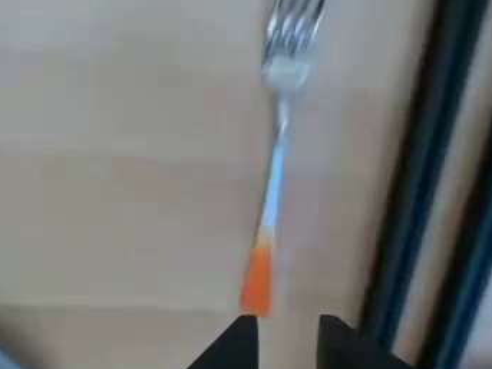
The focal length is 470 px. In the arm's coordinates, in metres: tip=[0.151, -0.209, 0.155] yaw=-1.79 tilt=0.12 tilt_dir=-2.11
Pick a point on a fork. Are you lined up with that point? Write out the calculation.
Fork: pixel (274, 168)
Spot straight below the gripper: (232, 171)
Error right in the picture ≈ 0.025 m
Error up in the picture ≈ 0.000 m
Picture right, in the arm's axes = (cos(yaw), sin(yaw)) = (cos(-1.79), sin(-1.79)) = (-0.217, -0.976)
Picture up, in the arm's axes = (-sin(yaw), cos(yaw)) = (0.976, -0.217)
Move = error right × picture right + error up × picture up = 0.025 × (-0.217, -0.976) + 0.000 × (0.976, -0.217) = (-0.005, -0.024) m
New position = tip + move = (0.151, -0.209) + (-0.005, -0.024) = (0.146, -0.233) m
Length of the move = √((-0.005)² + (-0.024)²) = 0.025 m
Lined up (within 0.02 m)? 0.025 ≥ 0.02, so no
